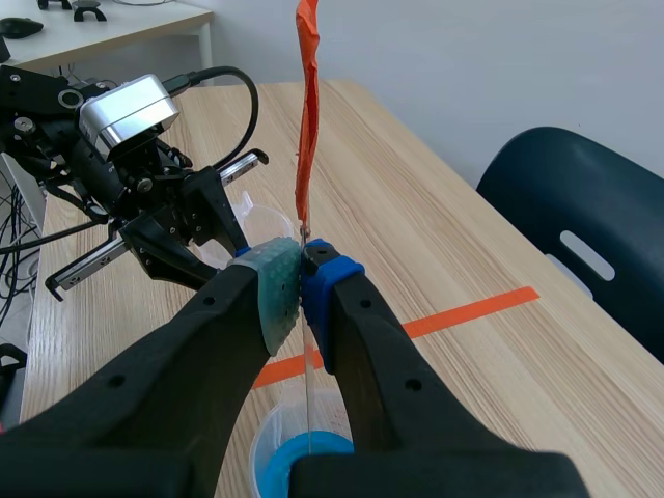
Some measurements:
From the camera, how far is the surface at 332,101? Answer in a sentence.
The surface at 332,101 sits 85 cm from the camera.
Estimate the distance between the camera and the surface at 644,450. Answer in a sentence.
From the lens, the surface at 644,450 is about 37 cm away.
how far apart the surface at 550,76 and the surface at 414,105
Answer in a sentence.
Measured point to point, the surface at 550,76 and the surface at 414,105 are 34 cm apart.
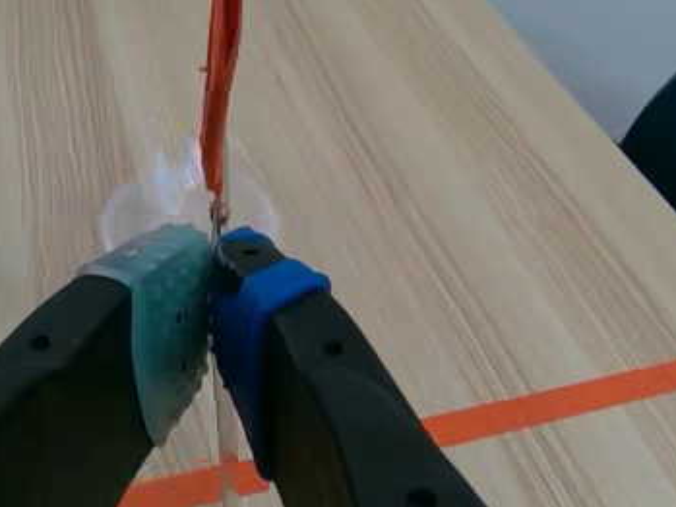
From the camera, how far is the surface at 153,192? Answer in a sentence.
The surface at 153,192 sits 53 cm from the camera.
Estimate the distance between the camera and the surface at 492,161. Answer in a sentence.
From the lens, the surface at 492,161 is about 62 cm away.
how far apart the surface at 153,192 and the surface at 531,463
Answer in a sentence.
Measured point to point, the surface at 153,192 and the surface at 531,463 are 31 cm apart.
